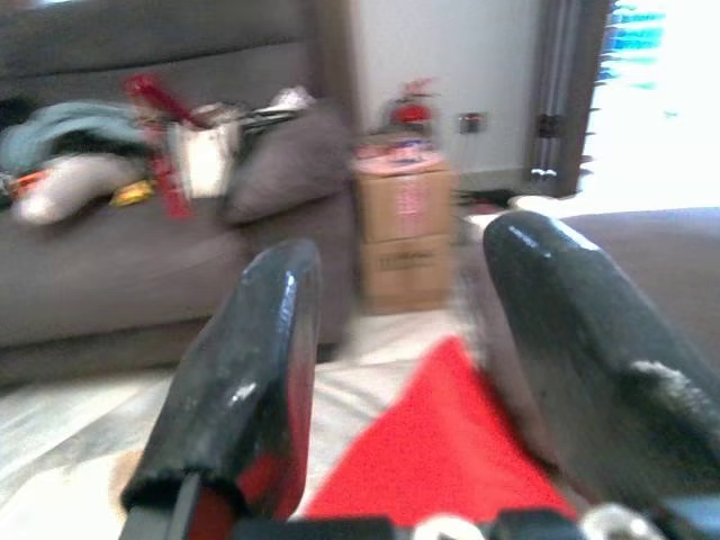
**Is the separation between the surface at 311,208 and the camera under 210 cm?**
yes

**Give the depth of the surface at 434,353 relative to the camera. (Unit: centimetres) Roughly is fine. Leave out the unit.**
56

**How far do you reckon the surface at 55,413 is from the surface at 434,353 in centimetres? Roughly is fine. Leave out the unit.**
101

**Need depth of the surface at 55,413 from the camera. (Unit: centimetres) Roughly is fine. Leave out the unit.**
109

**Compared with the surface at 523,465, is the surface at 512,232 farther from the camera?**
no

